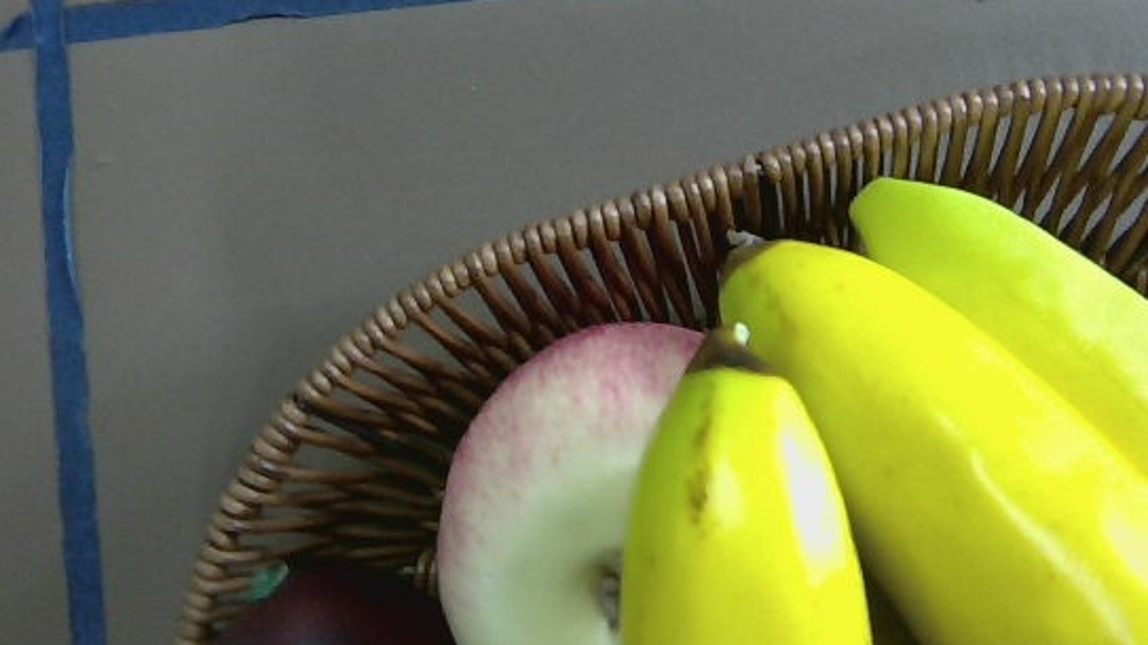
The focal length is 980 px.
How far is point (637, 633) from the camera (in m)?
0.14
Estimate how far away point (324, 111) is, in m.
0.25
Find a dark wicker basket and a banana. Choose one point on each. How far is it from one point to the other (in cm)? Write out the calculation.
Dark wicker basket: at (1130, 166), depth ~ 21.3 cm
Banana: at (745, 616), depth ~ 13.1 cm
Offset in the image plane ~ 11.7 cm
Depth offset = 21.3 - 13.1 = 8.2 cm
Distance = sqrt(offset in the image plane**2 + depth offset**2) = sqrt(11.7**2 + 8.2**2) = 14.3 cm
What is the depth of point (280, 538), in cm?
21.5
